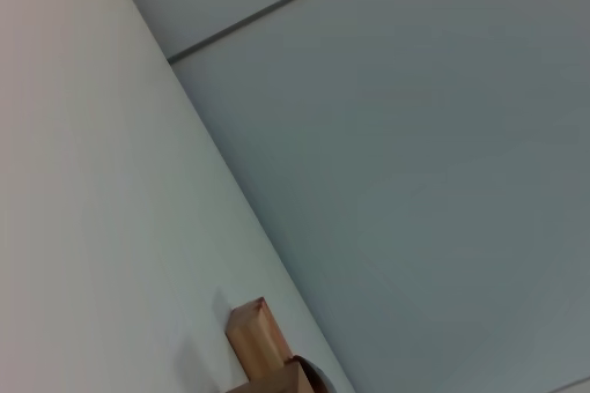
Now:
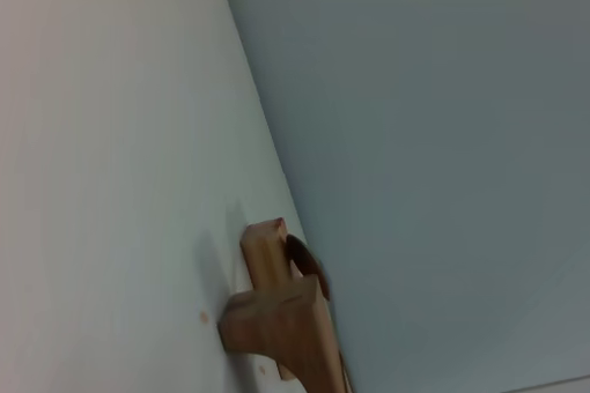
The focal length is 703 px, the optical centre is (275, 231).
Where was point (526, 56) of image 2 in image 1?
[475, 85]
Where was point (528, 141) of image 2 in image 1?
[493, 163]
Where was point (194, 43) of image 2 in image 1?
[151, 148]
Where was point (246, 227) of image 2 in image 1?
[230, 312]
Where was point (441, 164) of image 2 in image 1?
[414, 199]
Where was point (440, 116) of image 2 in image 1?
[404, 154]
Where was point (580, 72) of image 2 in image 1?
[529, 91]
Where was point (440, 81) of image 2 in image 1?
[398, 122]
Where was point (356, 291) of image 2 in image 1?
[357, 333]
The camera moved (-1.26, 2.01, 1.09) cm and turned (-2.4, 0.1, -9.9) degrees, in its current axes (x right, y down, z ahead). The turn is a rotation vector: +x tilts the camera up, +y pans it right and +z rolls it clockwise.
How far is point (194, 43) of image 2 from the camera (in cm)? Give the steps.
Same point in image 1: (151, 148)
Lens distortion: small
Without the rotation = (151, 148) rotated by (2.4, -0.1, 9.9) degrees = (168, 98)
Parallax in y = 98 - 43 = 55 px
Pixels from centre = 98 - 231 = -133 px
Depth = (focal length * move down - pixels from centre * move ahead) / parallax = (703 * 2.01 - (-133) * 1.09) / 55 = (1413.03 - (-144.97)) / 55 = 1558 / 55 = 28.3 cm
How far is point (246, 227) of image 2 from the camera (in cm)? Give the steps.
Same point in image 1: (230, 312)
Lens distortion: small
Without the rotation = (230, 312) rotated by (2.4, -0.1, 9.9) degrees = (218, 273)
Parallax in y = 273 - 227 = 46 px
Pixels from centre = 273 - 231 = 42 px
Depth = (focal length * move down - pixels from centre * move ahead) / parallax = (703 * 2.01 - 42 * 1.09) / 46 = (1413.03 - 45.78) / 46 = 1367.25 / 46 = 29.7 cm
